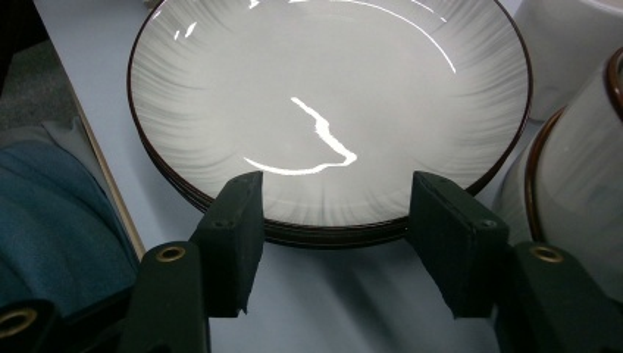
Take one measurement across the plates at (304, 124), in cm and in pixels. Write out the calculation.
Real span ≈ 16.4 cm
Edges: (135, 124), (523, 124)
Span in the image = 523 − 135 = 388 px
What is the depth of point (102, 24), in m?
0.237
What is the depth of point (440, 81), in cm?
17.6
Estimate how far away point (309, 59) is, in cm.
19.7
